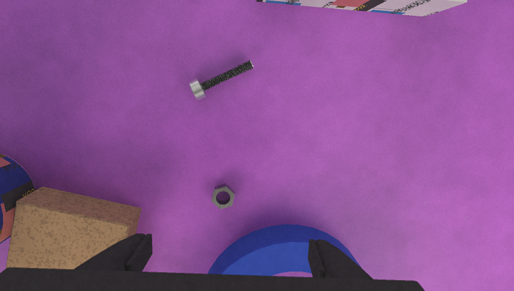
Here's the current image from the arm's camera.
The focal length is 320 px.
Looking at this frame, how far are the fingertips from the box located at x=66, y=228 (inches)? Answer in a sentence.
I'd put it at 3.5 in.
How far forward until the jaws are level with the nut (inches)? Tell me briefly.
1.7 in more.
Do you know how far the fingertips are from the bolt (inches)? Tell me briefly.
3.5 in.
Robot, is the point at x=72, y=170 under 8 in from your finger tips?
yes
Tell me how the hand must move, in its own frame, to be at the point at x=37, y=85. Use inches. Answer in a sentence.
Move 4.3 in left, 2.9 in up and 1.6 in forward.
